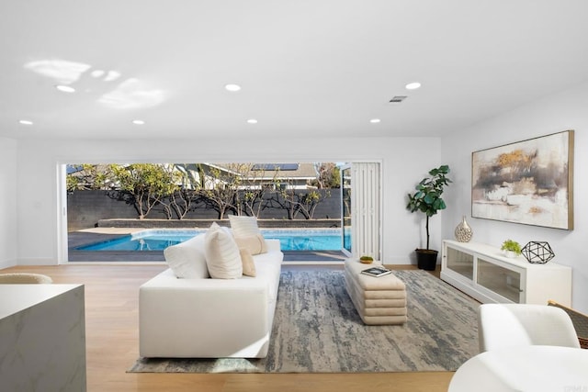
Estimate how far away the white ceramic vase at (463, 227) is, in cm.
415.6
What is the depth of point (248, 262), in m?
2.879
